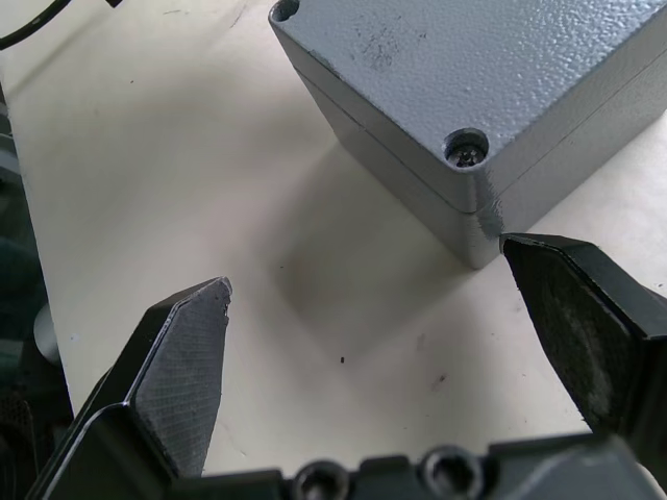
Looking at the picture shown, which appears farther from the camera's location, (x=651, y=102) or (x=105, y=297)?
(x=105, y=297)

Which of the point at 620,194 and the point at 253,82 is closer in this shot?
the point at 620,194

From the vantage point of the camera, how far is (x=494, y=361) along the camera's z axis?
0.10 m

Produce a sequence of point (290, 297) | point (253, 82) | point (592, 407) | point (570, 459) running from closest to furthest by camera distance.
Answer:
1. point (570, 459)
2. point (592, 407)
3. point (290, 297)
4. point (253, 82)

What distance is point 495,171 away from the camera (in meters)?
0.07

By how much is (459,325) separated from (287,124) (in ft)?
0.31

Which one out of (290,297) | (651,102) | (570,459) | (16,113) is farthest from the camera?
(16,113)

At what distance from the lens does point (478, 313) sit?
0.361 feet

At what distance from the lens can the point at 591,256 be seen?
7.3 centimetres

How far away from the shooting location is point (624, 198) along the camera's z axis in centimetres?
10.9

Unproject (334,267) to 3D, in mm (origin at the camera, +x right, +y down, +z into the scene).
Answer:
(0, 6, 127)

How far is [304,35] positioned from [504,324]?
86mm

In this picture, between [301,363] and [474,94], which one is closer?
[474,94]

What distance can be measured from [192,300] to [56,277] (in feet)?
0.37

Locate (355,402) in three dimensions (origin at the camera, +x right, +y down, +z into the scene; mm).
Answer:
(6, 41, 110)

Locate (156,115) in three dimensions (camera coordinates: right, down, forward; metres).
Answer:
(-0.077, -0.058, 0.177)

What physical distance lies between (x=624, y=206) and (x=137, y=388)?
0.12 meters

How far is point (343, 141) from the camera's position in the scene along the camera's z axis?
0.13 metres

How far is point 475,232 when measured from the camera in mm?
83

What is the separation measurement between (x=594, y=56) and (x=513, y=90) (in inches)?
0.55

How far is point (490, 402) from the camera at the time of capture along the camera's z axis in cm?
10.0

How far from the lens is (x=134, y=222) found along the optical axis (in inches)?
6.23
